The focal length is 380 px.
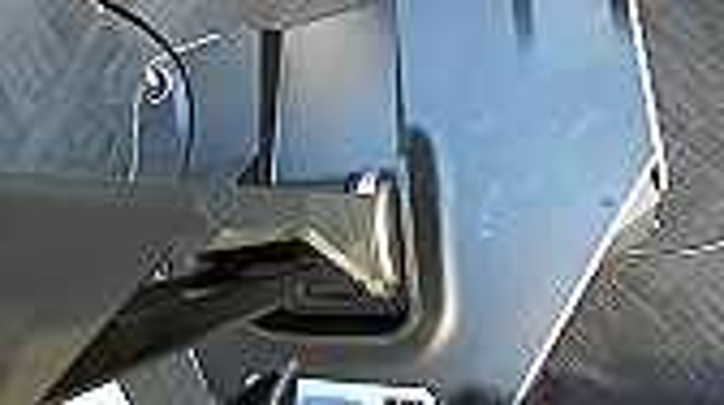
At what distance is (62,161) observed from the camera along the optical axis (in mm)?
1147

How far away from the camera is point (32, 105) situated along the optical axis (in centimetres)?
119.7

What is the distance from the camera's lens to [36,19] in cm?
119.2

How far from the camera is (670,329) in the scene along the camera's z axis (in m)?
0.547

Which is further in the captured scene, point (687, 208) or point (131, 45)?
point (131, 45)

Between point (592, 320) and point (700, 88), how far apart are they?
36.9 centimetres

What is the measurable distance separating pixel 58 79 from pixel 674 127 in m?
1.534

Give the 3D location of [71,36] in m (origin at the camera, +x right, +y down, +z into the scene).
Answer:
(-0.852, -0.515, 1.136)

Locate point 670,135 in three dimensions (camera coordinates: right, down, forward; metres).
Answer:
(0.461, -0.102, 0.541)

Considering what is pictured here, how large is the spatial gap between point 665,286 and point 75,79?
1.509 metres

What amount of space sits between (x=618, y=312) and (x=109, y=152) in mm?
1258

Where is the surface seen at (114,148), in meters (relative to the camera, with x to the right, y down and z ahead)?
(-0.682, -0.165, 1.078)

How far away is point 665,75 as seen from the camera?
21.39 inches

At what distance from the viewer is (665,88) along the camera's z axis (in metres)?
0.543

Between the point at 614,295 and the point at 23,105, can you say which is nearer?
the point at 614,295

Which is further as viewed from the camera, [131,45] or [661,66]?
[131,45]

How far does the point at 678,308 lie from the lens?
0.541 metres

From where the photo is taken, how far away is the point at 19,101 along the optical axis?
122.0 centimetres

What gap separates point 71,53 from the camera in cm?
113.8

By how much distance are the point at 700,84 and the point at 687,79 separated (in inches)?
0.65

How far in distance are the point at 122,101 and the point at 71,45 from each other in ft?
0.958
